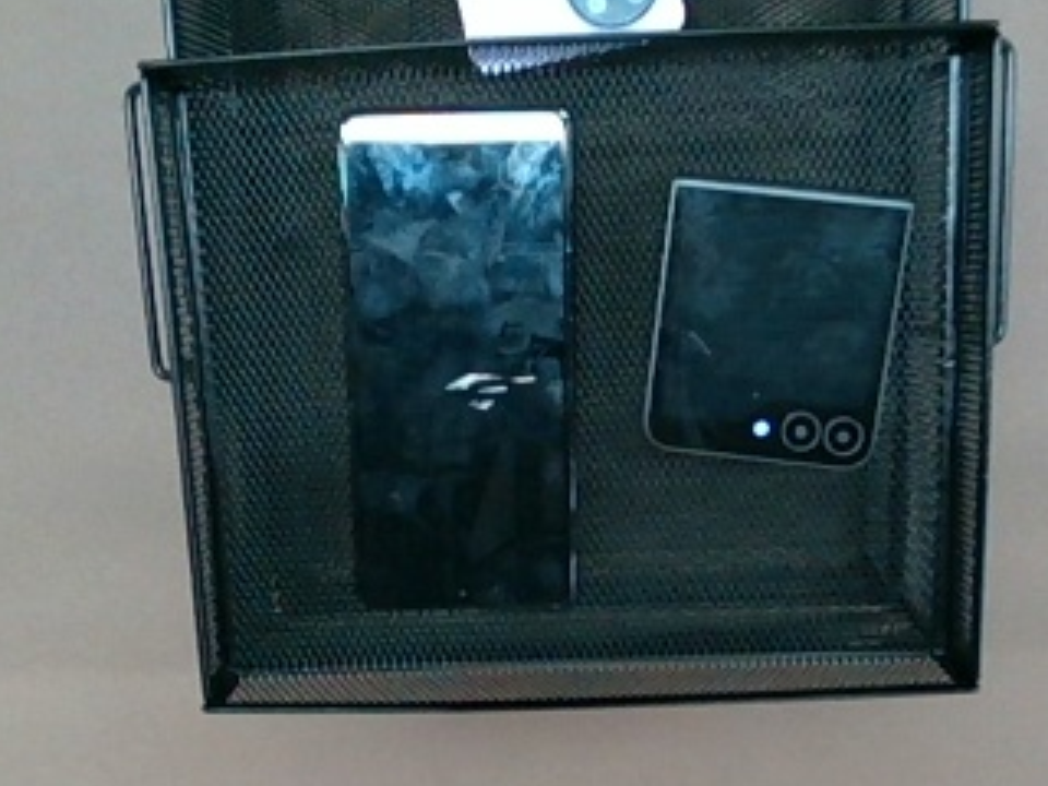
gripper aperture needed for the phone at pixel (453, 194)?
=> ~69 millimeters.
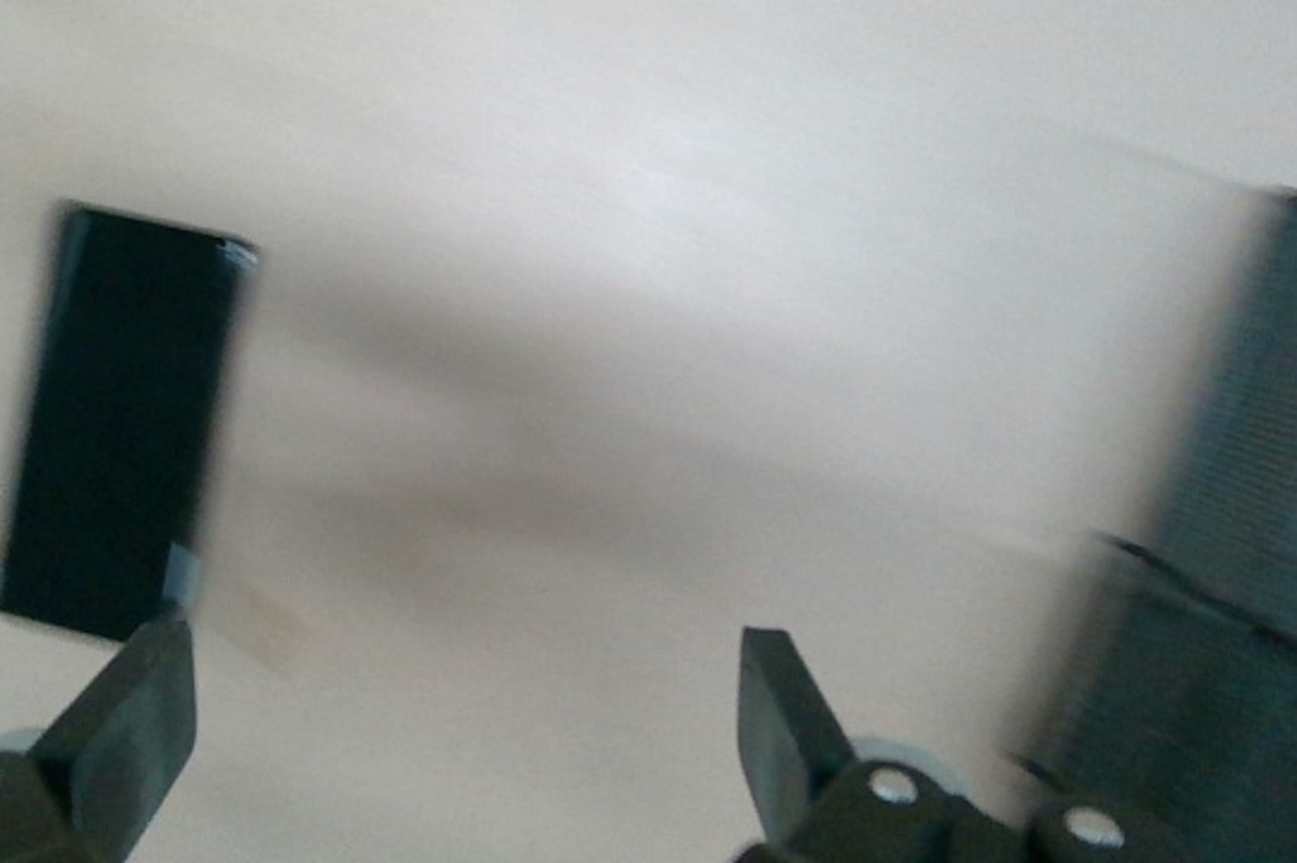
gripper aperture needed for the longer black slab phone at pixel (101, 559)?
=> ~67 millimeters.
